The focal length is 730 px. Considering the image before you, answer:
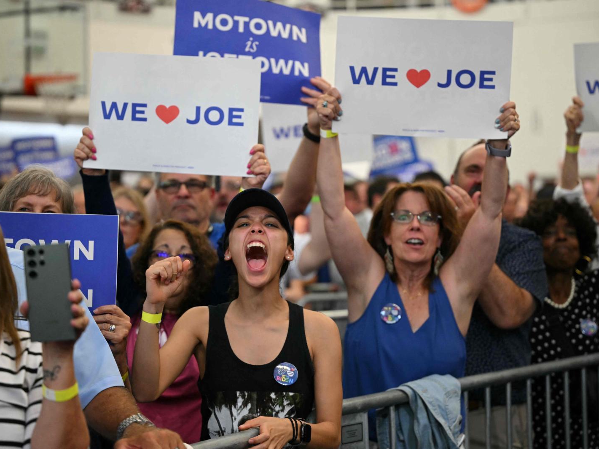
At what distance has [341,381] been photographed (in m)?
2.68

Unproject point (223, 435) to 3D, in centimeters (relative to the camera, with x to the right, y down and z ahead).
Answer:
(-26, 72, 251)

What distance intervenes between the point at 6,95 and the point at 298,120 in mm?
11349

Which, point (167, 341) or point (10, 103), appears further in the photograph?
point (10, 103)

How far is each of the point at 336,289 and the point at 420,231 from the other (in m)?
5.25

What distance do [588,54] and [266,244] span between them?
2.97 m

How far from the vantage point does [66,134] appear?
20030 millimetres

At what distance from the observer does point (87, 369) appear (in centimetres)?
214

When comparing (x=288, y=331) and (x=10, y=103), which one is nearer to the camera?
(x=288, y=331)

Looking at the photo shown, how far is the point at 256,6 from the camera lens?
3.95 meters

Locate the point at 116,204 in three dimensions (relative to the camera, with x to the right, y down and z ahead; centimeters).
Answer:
(-120, -13, 479)

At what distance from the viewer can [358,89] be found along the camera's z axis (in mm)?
3573

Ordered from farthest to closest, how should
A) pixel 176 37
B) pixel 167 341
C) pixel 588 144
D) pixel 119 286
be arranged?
pixel 588 144
pixel 176 37
pixel 119 286
pixel 167 341

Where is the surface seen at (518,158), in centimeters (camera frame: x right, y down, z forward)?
(615, -186, 2069)

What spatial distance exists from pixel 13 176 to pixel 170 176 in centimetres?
113

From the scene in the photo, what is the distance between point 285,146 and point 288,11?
4.14 ft

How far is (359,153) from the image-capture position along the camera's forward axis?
17.2ft

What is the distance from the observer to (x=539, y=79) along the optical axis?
64.9 ft

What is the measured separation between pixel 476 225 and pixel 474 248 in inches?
4.2

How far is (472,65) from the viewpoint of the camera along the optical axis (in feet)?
11.7

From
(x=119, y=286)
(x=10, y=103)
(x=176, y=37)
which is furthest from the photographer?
(x=10, y=103)

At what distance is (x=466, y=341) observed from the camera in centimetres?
381

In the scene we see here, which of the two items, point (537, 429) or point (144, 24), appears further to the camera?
point (144, 24)
